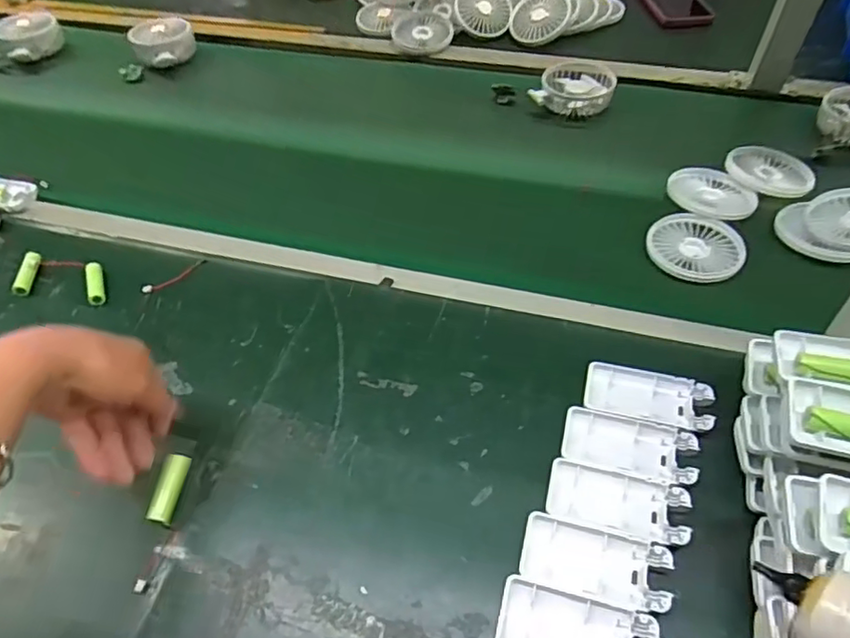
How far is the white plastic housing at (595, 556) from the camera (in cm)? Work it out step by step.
Opposite edges: (521, 550), (673, 595)
True size ≈ 10.2 cm
Apparent size = √((673 - 521)² + (595 - 550)²) = 159 px
Focal length ≈ 600 px
Depth = focal length × true size / apparent size = 600 × 10.2 / 159 = 38.5 cm
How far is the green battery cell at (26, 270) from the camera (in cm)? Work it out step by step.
Opposite edges: (35, 252), (18, 295)
True size ≈ 4.6 cm
Apparent size = √((35 - 18)² + (295 - 252)²) = 46 px
Depth = focal length × true size / apparent size = 600 × 4.6 / 46 = 60.0 cm
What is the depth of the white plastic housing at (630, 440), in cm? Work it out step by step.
Opposite edges: (562, 439), (698, 470)
True size ≈ 10.2 cm
Apparent size = √((698 - 562)² + (470 - 439)²) = 139 px
Depth = focal length × true size / apparent size = 600 × 10.2 / 139 = 44.0 cm
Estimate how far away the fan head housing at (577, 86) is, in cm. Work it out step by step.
Opposite edges: (528, 90), (615, 90)
True size ≈ 11.0 cm
Apparent size = 615 - 528 = 87 px
Depth = focal length × true size / apparent size = 600 × 11.0 / 87 = 75.9 cm
